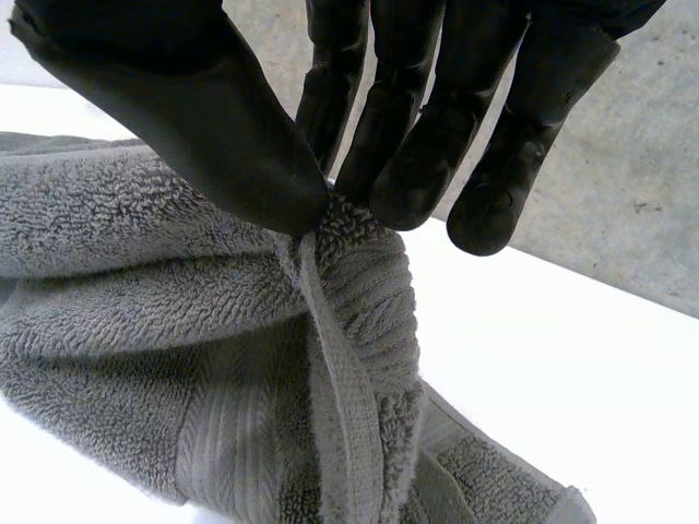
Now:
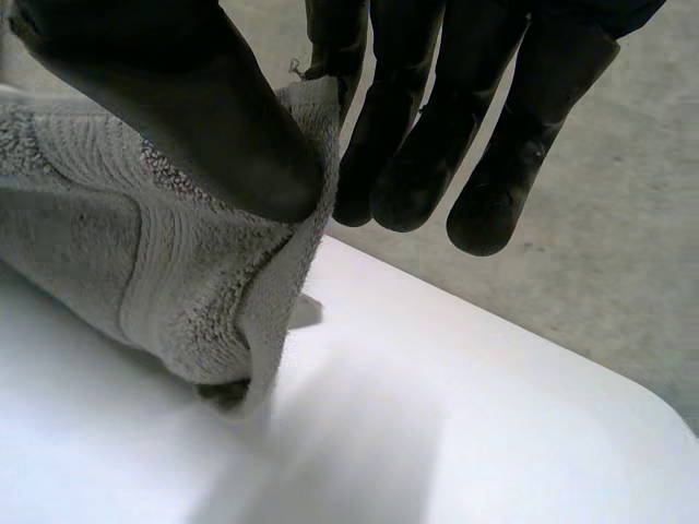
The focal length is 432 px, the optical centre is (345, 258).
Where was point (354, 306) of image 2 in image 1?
[458, 280]
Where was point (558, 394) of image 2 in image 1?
[691, 365]
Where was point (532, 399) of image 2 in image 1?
[662, 370]
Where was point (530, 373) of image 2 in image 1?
[654, 343]
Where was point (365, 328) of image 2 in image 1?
[473, 302]
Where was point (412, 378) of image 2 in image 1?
[530, 351]
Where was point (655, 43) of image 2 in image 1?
out of view
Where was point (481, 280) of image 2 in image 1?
[586, 247]
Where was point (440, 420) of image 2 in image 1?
[568, 393]
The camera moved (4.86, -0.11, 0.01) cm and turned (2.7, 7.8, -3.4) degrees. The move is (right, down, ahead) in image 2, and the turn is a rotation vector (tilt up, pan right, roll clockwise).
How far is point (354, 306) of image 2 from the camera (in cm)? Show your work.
Match in image 1: (458, 280)
Lens distortion: small
Without the rotation = (458, 280) rotated by (-2.7, -7.8, 3.4) degrees = (395, 304)
Disparity in x = 395 − 354 = 41 px
Pixels from centre = 395 − 345 = 50 px
Depth = (focal length × move right − pixels from centre × move ahead) ÷ disparity = (432 × 4.86 − 50 × 0.01) ÷ 41 = (2099.52 − 0.5) ÷ 41 = 2099.02 ÷ 41 = 51.2 cm
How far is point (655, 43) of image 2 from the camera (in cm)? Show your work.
Match in image 1: out of view, so can't triangulate
Depth by eye ≈ 48.9 cm
